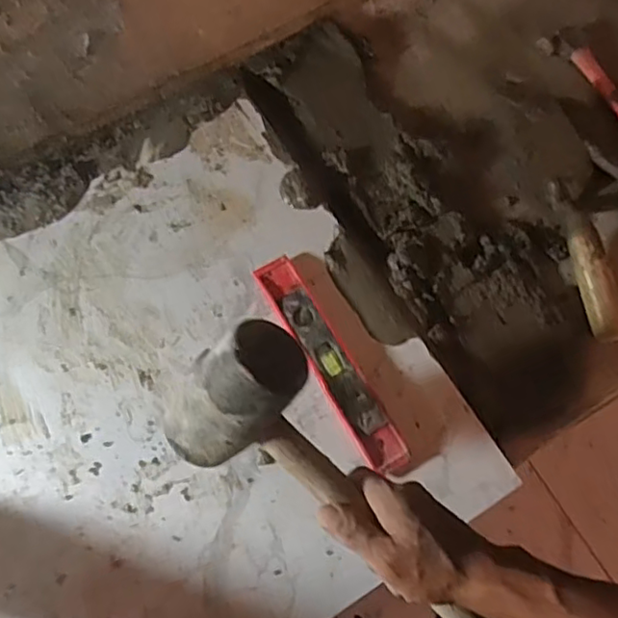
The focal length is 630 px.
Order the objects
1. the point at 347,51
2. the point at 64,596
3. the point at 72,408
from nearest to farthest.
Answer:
the point at 64,596, the point at 72,408, the point at 347,51

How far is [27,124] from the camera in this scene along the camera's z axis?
60.7 cm

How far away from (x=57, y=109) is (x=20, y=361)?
0.809ft

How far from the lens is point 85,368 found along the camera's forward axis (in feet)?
1.904

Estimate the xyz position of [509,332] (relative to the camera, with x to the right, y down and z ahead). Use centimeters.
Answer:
(19.8, 2.3, 61.8)

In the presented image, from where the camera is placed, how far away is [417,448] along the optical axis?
0.564 meters

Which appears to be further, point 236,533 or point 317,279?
point 317,279

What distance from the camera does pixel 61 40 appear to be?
0.552m

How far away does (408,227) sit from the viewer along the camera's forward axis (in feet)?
2.120

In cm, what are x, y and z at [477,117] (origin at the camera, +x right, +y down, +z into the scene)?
(18.7, -21.2, 69.5)

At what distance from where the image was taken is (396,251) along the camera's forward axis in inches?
25.03

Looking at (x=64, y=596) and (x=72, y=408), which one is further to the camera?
(x=72, y=408)

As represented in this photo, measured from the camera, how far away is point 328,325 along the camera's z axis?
0.586 metres

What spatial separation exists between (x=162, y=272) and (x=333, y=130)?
0.238 meters

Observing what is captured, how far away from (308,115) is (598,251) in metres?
0.330

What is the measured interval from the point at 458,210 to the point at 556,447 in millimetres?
776

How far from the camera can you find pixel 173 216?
635mm

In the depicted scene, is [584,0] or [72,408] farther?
[584,0]

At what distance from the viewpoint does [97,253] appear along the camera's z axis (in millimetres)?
620

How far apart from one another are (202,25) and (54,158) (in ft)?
0.684

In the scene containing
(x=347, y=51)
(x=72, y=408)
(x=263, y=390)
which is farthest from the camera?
(x=347, y=51)

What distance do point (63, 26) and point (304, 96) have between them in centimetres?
25.4

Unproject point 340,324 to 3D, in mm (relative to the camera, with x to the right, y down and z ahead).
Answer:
(29, 15, 588)
